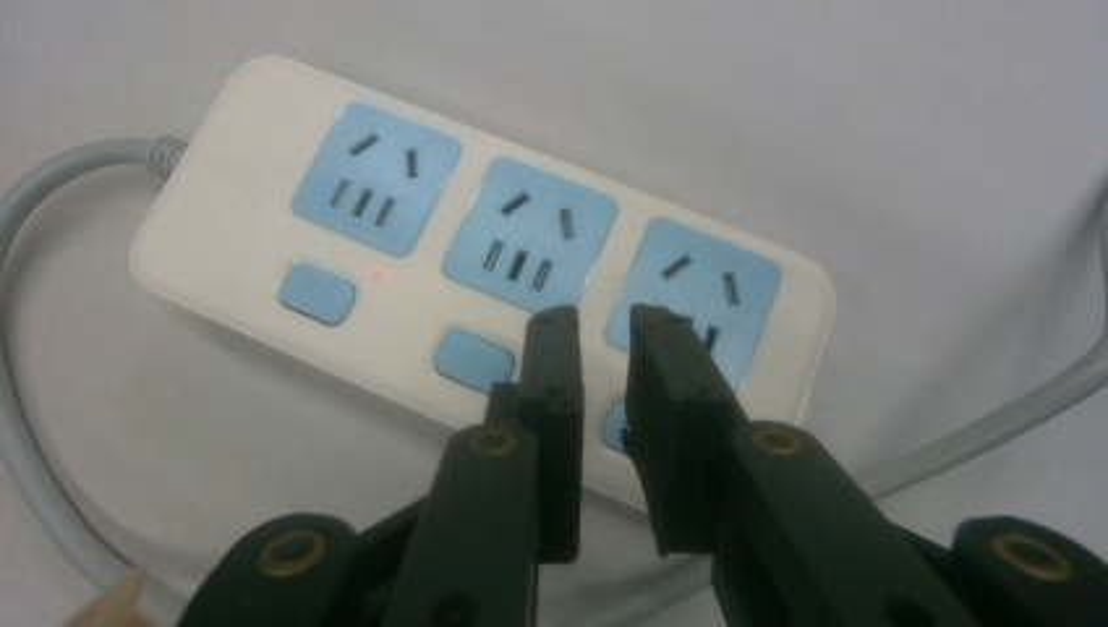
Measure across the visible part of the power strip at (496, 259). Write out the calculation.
Real size ≈ 6.8 cm
Edge pixels: (434, 416), (539, 154)
Size in pixels = √((539 − 434)² + (416 − 154)²) = 282 px
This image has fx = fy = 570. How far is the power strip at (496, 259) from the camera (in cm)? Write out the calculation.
Depth = focal length × real size / size in pixels = 570 × 6.8 / 282 = 13.7 cm
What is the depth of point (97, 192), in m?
0.172
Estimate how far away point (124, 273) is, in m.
0.167
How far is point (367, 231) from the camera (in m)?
0.137
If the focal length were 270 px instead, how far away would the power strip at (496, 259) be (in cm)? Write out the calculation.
Depth = focal length × real size / size in pixels = 270 × 6.8 / 282 = 6.5 cm
